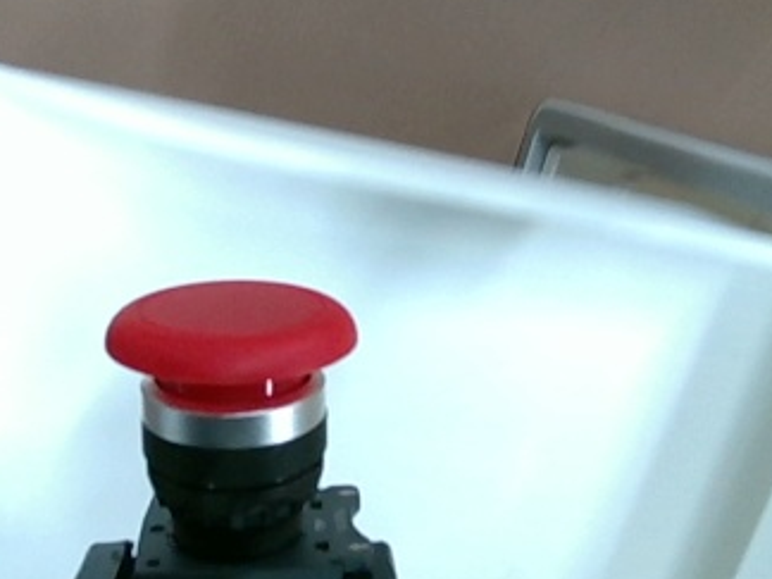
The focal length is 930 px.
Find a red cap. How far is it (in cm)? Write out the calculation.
Pixel: (227, 346)
Opposite edges: (106, 347), (353, 347)
Apparent size = 353 − 106 = 247 px
Physical size ≈ 4.0 cm
Depth = focal length × physical size ÷ apparent size = 930 × 4.0 ÷ 247 = 15.1 cm
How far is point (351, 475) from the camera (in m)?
0.283
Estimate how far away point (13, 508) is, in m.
0.272
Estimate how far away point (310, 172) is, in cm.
19.9
